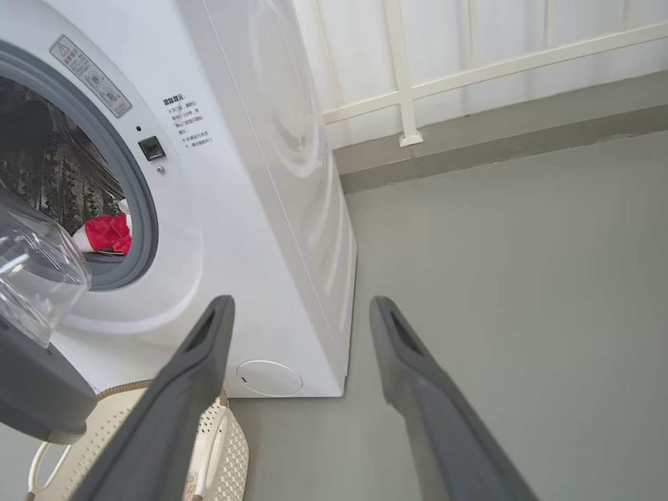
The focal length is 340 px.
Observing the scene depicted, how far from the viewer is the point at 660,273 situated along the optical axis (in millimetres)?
587

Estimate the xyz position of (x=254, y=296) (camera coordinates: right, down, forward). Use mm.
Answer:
(-98, 56, 407)

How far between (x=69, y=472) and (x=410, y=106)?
1122 mm

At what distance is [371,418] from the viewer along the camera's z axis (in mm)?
515

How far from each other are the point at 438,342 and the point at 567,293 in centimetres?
22.2

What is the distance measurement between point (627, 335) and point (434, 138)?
729 mm

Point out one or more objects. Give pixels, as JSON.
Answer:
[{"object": "drum", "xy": [41, 159]}]

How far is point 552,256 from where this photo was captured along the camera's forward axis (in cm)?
67.7

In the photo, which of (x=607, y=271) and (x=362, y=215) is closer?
(x=607, y=271)

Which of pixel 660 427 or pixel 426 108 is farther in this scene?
pixel 426 108

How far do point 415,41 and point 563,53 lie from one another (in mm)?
383

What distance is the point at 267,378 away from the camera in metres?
0.52

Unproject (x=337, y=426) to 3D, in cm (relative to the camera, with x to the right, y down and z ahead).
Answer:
(0.4, 26.3, 51.5)

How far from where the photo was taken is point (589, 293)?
59.5cm

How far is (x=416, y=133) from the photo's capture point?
42.11 inches

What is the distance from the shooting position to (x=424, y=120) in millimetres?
1172

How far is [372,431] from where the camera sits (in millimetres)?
498

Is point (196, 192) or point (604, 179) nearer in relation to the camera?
point (196, 192)
